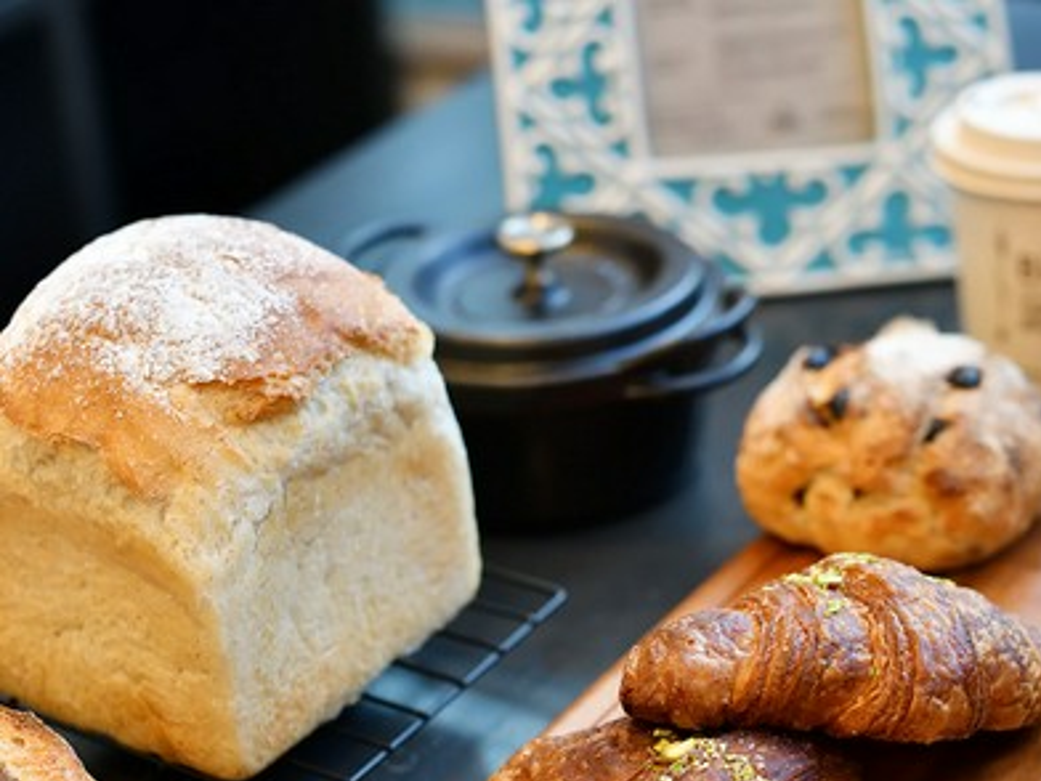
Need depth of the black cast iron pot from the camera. 118.2 centimeters
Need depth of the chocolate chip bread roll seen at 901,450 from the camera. 115.7 centimeters
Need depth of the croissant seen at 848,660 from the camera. 102.8 centimeters
